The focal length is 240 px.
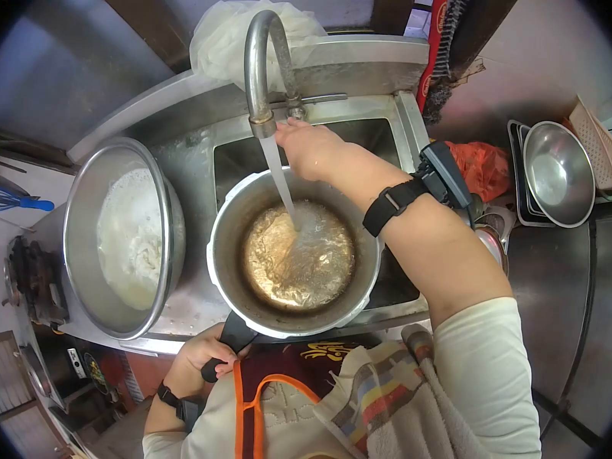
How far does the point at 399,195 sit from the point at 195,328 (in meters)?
0.440

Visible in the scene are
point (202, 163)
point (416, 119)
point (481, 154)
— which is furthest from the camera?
point (481, 154)

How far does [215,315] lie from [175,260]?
133 mm

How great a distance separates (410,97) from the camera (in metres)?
0.386

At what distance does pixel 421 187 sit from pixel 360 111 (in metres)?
0.284

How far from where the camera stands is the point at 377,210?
0.214 m

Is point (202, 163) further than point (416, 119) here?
Yes

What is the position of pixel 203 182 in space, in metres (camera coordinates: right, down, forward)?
(-0.200, -0.094, 0.425)

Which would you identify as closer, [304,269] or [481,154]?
[304,269]

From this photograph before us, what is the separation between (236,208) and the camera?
34.5 centimetres

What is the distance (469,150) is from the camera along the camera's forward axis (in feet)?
1.738

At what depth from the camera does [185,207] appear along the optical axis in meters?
0.430

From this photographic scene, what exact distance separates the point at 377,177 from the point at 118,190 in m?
0.527

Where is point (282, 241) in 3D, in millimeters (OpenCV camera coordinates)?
(-46, 24, 461)

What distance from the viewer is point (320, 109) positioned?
0.413 meters

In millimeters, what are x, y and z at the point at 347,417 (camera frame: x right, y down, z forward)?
(38, 171, 162)

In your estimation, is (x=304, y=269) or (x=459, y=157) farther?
(x=459, y=157)

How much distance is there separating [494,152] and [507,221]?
0.190 m

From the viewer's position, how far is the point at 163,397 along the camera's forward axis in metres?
0.250

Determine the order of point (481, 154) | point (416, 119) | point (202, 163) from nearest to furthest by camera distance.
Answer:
point (416, 119)
point (202, 163)
point (481, 154)

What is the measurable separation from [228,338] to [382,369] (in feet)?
0.696

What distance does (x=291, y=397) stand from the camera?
0.210 m

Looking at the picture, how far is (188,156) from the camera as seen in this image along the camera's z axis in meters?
0.430
